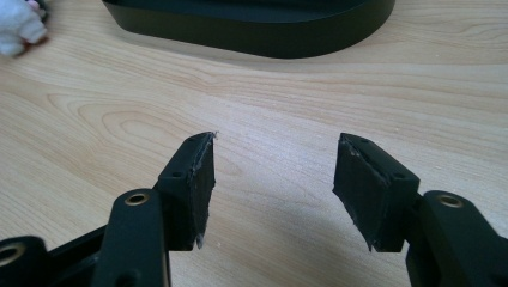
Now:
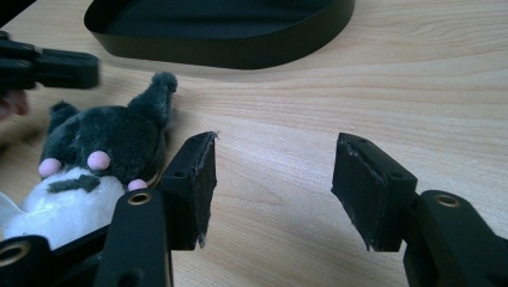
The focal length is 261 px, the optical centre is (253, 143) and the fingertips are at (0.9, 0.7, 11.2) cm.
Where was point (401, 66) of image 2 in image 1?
[449, 68]
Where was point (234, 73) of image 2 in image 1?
[263, 61]
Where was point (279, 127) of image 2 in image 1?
[316, 123]
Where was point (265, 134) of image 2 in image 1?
[300, 130]
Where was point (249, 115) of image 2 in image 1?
[282, 108]
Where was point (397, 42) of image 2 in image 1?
[443, 42]
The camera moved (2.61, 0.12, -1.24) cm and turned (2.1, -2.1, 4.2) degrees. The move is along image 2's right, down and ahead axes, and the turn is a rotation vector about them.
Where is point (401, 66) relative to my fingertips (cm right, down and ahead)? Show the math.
In image 1: (449, 68)
Lens distortion: small
Without the rotation = (449, 68) rotated by (-2.1, 2.1, -4.2) degrees = (456, 62)
Disparity in x = 456 - 401 = 55 px
Pixels from centre = 456 - 253 = 203 px
Depth = (focal length · move right - pixels from centre · move ahead) / disparity = (261 · 2.61 - 203 · (-1.24)) / 55 = (681.21 - (-251.72)) / 55 = 932.93 / 55 = 17.0 cm
Right of the camera = (x - centre x) · depth / focal length = (401 - 253) · 17.0 / 261 = 9.6 cm
Down from the camera = (y - centre y) · depth / focal length = (66 - 143) · 17.0 / 261 = -5.0 cm
From the fingertips = (right, down, depth) - fingertips = (9.6, -5.0, 17.0) - (0.9, 0.7, 11.2) = (8.7, -5.7, 5.8) cm
Between the fingers? no
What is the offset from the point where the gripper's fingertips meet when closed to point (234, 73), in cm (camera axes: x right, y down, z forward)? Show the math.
In image 1: (263, 61)
Lens distortion: small
Without the rotation = (263, 61) rotated by (-2.1, 2.1, -4.2) degrees = (267, 70)
Disparity in x = 267 - 234 = 33 px
Pixels from centre = 267 - 253 = 14 px
Depth = (focal length · move right - pixels from centre · move ahead) / disparity = (261 · 2.61 - 14 · (-1.24)) / 33 = (681.21 - (-17.36)) / 33 = 698.57 / 33 = 21.2 cm
Right of the camera = (x - centre x) · depth / focal length = (234 - 253) · 21.2 / 261 = -1.5 cm
Down from the camera = (y - centre y) · depth / focal length = (73 - 143) · 21.2 / 261 = -5.7 cm
From the fingertips = (right, down, depth) - fingertips = (-1.5, -5.7, 21.2) - (0.9, 0.7, 11.2) = (-2.4, -6.4, 10.0) cm
Between the fingers? no
